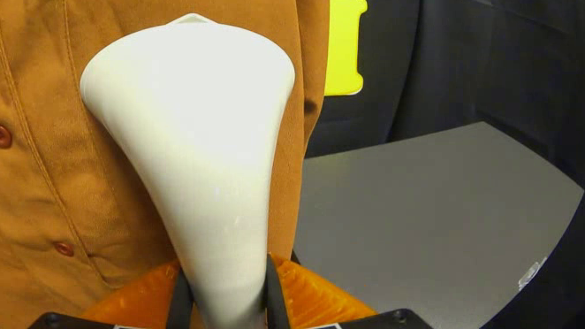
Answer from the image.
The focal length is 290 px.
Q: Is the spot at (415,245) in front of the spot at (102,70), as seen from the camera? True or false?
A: False
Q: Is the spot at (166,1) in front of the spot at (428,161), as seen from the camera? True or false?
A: True
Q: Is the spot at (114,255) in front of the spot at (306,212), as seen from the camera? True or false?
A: True
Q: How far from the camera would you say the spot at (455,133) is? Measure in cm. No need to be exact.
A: 44
